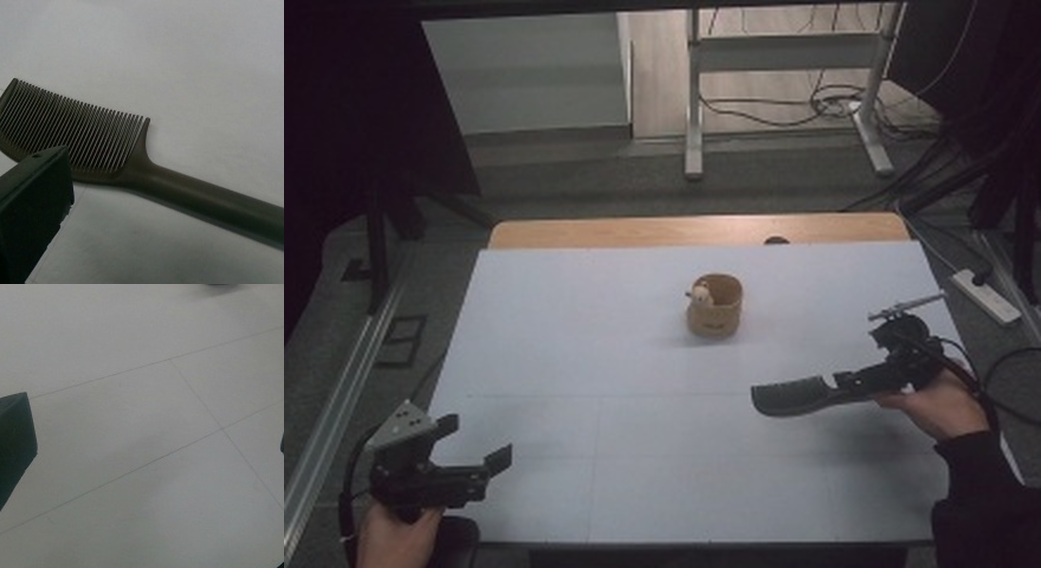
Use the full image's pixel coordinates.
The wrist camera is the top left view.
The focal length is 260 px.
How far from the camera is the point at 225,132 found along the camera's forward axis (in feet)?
0.514

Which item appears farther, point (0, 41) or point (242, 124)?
point (0, 41)

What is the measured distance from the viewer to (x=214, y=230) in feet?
0.479

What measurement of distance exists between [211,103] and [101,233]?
0.106m

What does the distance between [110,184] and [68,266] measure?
0.183 ft

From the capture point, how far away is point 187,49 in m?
0.174

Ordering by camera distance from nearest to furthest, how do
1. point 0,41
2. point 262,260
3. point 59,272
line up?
point 262,260
point 59,272
point 0,41

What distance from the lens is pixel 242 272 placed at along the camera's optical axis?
13.8 cm

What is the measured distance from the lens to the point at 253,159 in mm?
150

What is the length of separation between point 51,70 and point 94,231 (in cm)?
11.4

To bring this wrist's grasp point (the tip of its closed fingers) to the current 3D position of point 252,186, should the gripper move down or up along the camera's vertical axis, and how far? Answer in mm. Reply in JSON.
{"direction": "down", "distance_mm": 20}

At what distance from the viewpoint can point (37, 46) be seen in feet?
0.646

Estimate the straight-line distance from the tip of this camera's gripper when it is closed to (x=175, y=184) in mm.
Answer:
36

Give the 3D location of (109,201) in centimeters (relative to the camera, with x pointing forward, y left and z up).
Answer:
(16.2, 1.9, -3.7)

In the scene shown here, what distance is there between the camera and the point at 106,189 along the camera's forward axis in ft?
0.538

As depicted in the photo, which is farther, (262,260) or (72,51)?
(72,51)

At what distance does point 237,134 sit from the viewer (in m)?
0.155

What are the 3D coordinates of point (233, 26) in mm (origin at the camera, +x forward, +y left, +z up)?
(171, -63, 80)

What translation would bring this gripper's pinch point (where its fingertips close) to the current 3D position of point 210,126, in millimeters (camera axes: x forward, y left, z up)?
(49, -21, 17)

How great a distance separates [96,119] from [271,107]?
0.368 ft

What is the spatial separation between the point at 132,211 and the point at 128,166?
0.028m

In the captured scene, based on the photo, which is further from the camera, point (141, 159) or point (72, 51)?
point (72, 51)

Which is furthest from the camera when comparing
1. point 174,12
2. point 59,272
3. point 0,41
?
point 0,41

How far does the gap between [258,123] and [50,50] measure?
0.154 m

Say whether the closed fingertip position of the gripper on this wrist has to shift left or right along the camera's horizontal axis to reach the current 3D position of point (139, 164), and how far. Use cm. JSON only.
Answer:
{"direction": "left", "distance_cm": 2.4}

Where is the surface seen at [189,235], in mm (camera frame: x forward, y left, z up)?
(148, -28, -55)

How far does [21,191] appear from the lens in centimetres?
6.8
